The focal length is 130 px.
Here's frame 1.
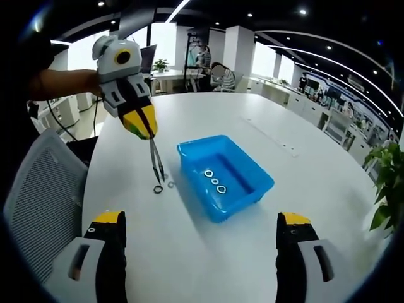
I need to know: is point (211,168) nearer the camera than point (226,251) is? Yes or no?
No
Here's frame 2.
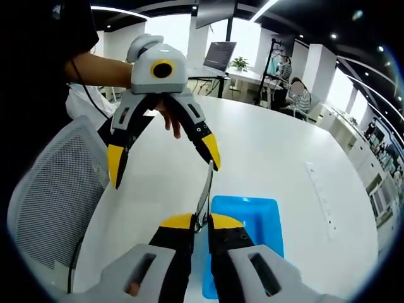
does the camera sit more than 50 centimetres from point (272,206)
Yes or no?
No
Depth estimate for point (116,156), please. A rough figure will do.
Measured from the camera, point (116,156) is 13 centimetres away.
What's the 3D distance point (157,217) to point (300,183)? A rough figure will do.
Measured point to point, point (157,217) and point (300,183) are 39 centimetres apart.
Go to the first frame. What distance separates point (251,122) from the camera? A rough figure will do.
The camera depth at point (251,122) is 52 centimetres.
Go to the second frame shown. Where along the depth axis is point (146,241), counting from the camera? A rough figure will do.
The distance between the lens and point (146,241) is 18 centimetres.
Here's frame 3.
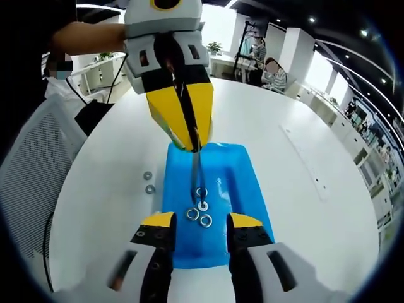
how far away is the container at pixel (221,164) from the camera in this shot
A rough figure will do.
Seen from the camera, the container at pixel (221,164) lies at a depth of 23 centimetres.
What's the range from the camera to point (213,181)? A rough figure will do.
From the viewpoint of this photo, point (213,181) is 22 centimetres away.
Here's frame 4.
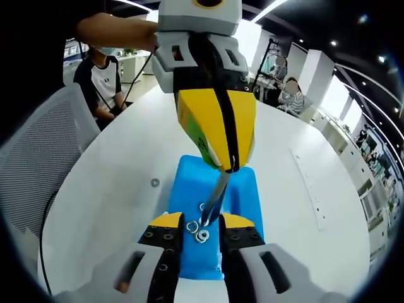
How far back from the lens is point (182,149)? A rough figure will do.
Seen from the camera, point (182,149) lies at a depth of 29 centimetres.
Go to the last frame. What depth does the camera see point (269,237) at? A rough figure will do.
The photo places point (269,237) at a depth of 18 centimetres.
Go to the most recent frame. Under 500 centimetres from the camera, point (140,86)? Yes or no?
Yes
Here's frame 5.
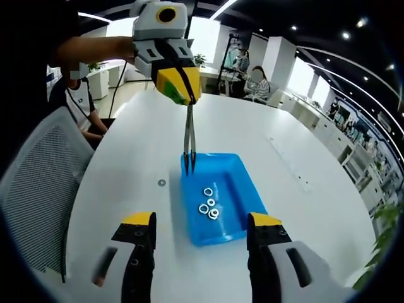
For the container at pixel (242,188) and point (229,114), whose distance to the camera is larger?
Of the container at pixel (242,188) and point (229,114), the one with the larger depth is point (229,114).
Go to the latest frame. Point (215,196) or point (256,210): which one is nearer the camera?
From the camera's viewpoint, the closer of point (215,196) and point (256,210) is point (256,210).
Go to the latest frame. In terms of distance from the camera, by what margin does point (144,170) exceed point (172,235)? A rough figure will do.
Compared with point (172,235), point (144,170) is farther from the lens by 9 centimetres.
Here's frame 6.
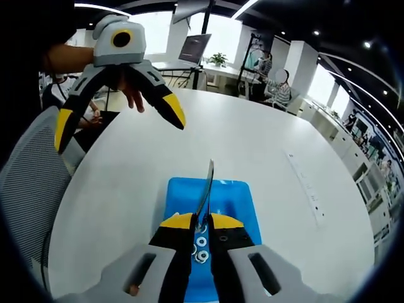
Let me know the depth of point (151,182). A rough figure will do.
The camera depth at point (151,182) is 23 centimetres.
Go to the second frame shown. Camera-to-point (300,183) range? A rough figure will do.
Seen from the camera, point (300,183) lies at a depth of 31 centimetres.
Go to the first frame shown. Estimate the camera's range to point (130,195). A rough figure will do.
Looking through the camera, point (130,195) is about 22 centimetres away.
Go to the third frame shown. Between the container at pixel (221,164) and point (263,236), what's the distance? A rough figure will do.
A straight line from the container at pixel (221,164) to point (263,236) would be 17 centimetres long.
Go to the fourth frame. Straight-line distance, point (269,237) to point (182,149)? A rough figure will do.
The actual distance between point (269,237) and point (182,149) is close to 25 centimetres.
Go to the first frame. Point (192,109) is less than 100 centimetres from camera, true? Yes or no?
Yes
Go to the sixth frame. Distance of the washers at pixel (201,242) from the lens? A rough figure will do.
The distance from the camera to the washers at pixel (201,242) is 17 centimetres.
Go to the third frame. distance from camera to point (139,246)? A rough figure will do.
The camera is separated from point (139,246) by 6 centimetres.
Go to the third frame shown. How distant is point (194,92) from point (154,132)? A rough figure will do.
distance from point (154,132) to point (194,92) is roughly 23 centimetres
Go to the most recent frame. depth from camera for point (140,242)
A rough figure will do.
Point (140,242) sits 15 centimetres from the camera.
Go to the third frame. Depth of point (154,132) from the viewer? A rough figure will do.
The distance between the lens and point (154,132) is 29 centimetres.
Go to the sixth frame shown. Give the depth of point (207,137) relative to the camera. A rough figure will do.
The distance between the lens and point (207,137) is 37 centimetres.
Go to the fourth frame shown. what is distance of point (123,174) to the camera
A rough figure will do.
Relative to the camera, point (123,174) sits at a depth of 21 centimetres.
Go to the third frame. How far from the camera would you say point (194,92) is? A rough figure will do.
In camera coordinates, point (194,92) has a depth of 9 centimetres.
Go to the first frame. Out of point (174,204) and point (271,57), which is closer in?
Comparing how far point (174,204) and point (271,57) are from the camera, the nearer is point (174,204).
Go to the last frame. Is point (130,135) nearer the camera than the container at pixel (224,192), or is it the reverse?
From the camera's viewpoint, the closer of point (130,135) and the container at pixel (224,192) is the container at pixel (224,192).
